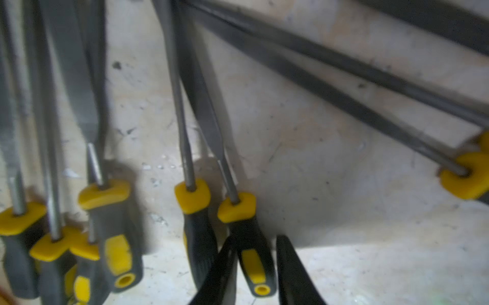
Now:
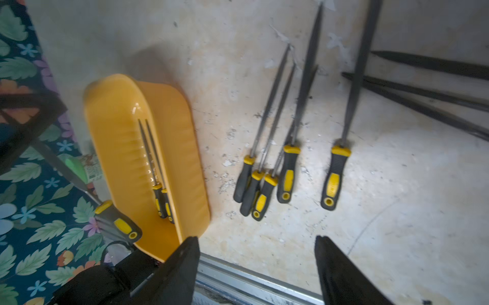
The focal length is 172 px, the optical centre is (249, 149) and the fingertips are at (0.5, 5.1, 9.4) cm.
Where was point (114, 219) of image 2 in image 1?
out of view
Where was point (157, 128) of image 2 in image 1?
out of view
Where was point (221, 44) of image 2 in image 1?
out of view
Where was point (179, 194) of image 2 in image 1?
out of view
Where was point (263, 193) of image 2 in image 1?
[81, 273]
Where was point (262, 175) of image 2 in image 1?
[64, 245]
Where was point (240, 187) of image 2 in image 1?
[20, 272]
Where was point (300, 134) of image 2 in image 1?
[126, 155]
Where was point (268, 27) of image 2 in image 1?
out of view
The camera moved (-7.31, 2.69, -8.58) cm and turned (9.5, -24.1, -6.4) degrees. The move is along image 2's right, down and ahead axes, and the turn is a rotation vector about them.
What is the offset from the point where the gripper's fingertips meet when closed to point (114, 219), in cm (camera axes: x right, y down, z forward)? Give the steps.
Same point in image 1: out of view, so can't triangulate
Depth ≈ 17.4 cm
Right of the camera ≈ -13.7 cm
Down from the camera ≈ 6.6 cm
From the fingertips = (right, down, depth) - fingertips = (-13.7, 6.6, 17.4) - (0.5, 5.1, 9.4) = (-14.2, 1.5, 8.0) cm
Would the fingertips close on that exact spot? no
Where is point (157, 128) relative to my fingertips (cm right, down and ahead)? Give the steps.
Same point in image 1: out of view, so can't triangulate
Depth ≈ 18.2 cm
Right of the camera = (x - centre x) · depth / focal length = (157 - 249) · 18.2 / 172 = -9.7 cm
Down from the camera = (y - centre y) · depth / focal length = (128 - 149) · 18.2 / 172 = -2.2 cm
From the fingertips = (right, down, depth) - fingertips = (-9.7, -2.2, 18.2) - (0.5, 5.1, 9.4) = (-10.2, -7.3, 8.8) cm
Would the fingertips close on that exact spot? no
